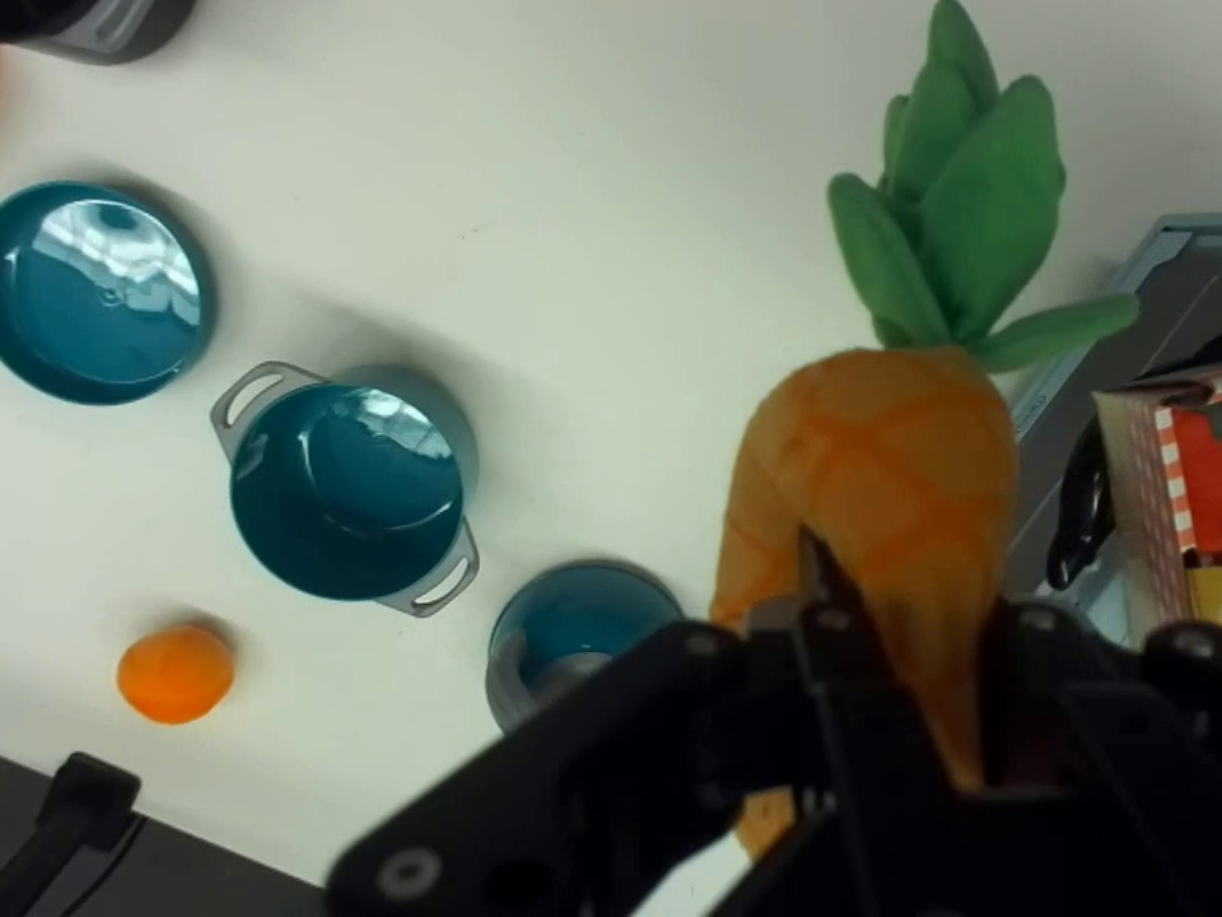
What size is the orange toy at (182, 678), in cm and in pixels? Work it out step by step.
True span ≈ 5.5 cm
Opposite edges: (142, 638), (212, 708)
Span in the image = √((212 - 142)² + (708 - 638)²) = 99 px
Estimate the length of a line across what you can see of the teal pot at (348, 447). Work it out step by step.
True span ≈ 11.9 cm
Opposite edges: (340, 599), (348, 371)
Span in the image = √((348 - 340)² + (599 - 371)²) = 228 px
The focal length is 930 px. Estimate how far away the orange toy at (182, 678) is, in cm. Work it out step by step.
Distance = focal length × true span / span in the image = 930 × 5.5 / 99 = 51.7 cm
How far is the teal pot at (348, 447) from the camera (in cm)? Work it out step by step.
Distance = focal length × true span / span in the image = 930 × 11.9 / 228 = 48.5 cm
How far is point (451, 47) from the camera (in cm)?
48.7
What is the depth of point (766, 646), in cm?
13.0
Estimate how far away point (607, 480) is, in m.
0.556
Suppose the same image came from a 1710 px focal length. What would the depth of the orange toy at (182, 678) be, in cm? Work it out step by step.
Distance = focal length × true span / span in the image = 1710 × 5.5 / 99 = 95.0 cm
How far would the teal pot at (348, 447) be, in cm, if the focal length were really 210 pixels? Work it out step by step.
Distance = focal length × true span / span in the image = 210 × 11.9 / 228 = 11.0 cm
